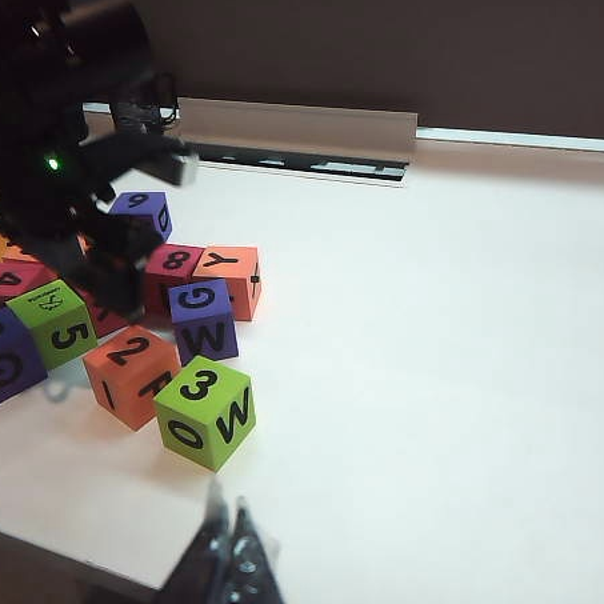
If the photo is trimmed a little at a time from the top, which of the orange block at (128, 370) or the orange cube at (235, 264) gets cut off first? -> the orange cube
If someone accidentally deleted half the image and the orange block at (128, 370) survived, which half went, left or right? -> right
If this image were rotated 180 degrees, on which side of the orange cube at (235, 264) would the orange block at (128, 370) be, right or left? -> right
